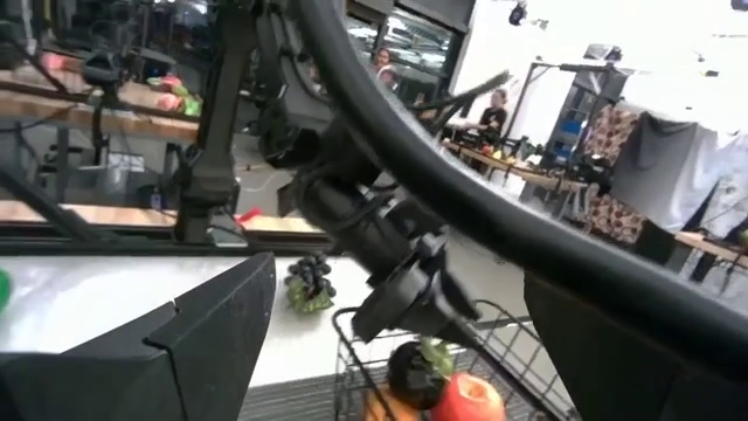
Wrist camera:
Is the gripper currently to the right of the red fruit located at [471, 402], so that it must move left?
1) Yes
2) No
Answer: 2
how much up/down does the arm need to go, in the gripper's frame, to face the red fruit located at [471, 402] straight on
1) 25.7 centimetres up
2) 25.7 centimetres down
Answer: 2
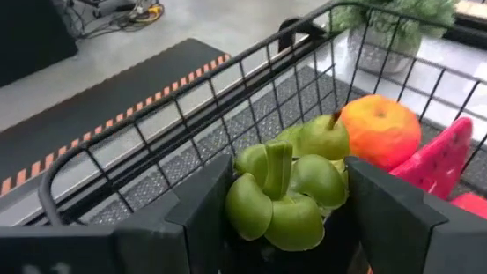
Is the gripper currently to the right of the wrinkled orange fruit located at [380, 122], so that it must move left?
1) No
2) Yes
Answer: 1
